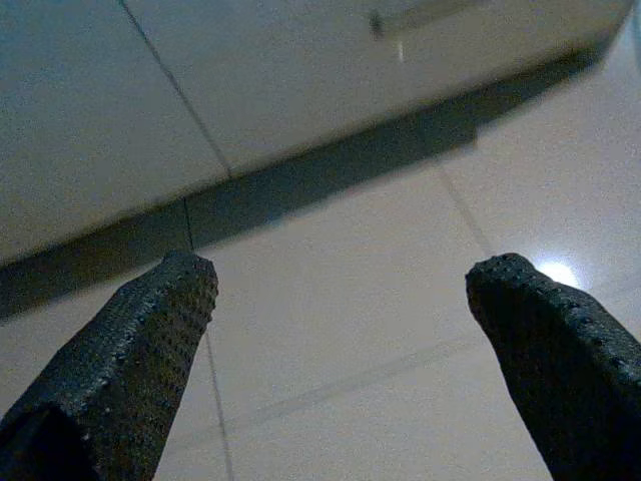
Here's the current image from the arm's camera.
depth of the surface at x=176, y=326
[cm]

7.9

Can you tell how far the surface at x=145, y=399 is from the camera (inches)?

2.6

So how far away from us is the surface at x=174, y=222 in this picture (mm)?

904

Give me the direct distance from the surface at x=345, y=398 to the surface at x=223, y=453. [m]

0.228

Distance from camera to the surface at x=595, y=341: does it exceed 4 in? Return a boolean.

false

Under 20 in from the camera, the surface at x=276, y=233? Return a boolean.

false

